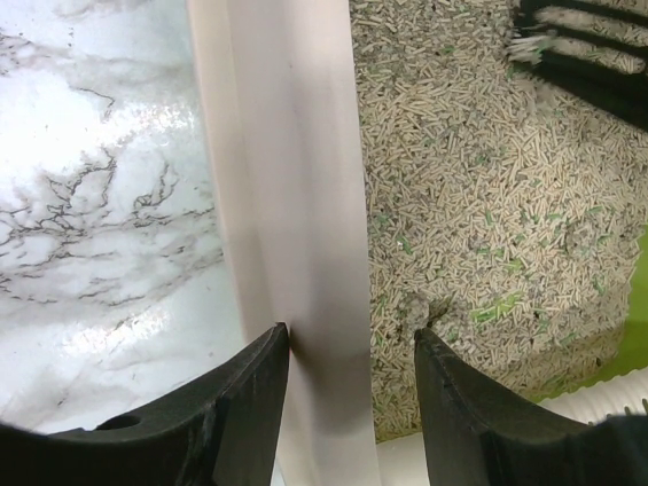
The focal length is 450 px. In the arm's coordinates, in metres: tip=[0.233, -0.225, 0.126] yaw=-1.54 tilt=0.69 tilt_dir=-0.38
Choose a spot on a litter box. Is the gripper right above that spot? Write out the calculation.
Litter box: pixel (273, 57)
Going straight down, the gripper lands at: (350, 337)
Gap right in the image: about -0.021 m
Gap up in the image: about 0.083 m
Image right, in the arm's axes = (cos(yaw), sin(yaw)) = (cos(-1.54), sin(-1.54)) = (0.031, -1.000)
Image up, in the arm's axes = (-sin(yaw), cos(yaw)) = (1.000, 0.031)
Move = gap right * image right + gap up * image up = -0.021 * (0.031, -1.000) + 0.083 * (1.000, 0.031) = (0.082, 0.024) m
Target = tip + move = (0.233, -0.225) + (0.082, 0.024) = (0.315, -0.201) m
Distance to move = sqrt(0.082^2 + 0.024^2) = 0.085 m
Lined up (within 0.02 m)? 0.085 >= 0.02, so no
